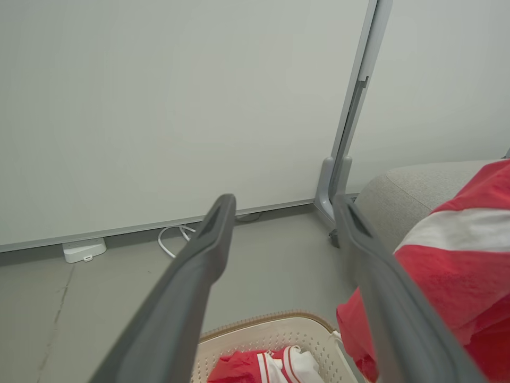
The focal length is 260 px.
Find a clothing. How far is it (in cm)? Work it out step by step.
Pixel: (287, 366)
Edges: (216, 364), (317, 364)
Span in the image = 317 - 216 = 101 px
Physical span ≈ 17.2 cm
Depth = focal length * physical span / span in the image = 260 * 17.2 / 101 = 44.3 cm
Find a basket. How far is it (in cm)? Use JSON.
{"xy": [273, 331], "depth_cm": 45.7}
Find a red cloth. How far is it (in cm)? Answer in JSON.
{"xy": [481, 253], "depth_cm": 15.4}
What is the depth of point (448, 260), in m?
0.161
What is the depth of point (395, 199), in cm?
53.8
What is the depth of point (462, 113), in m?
1.035
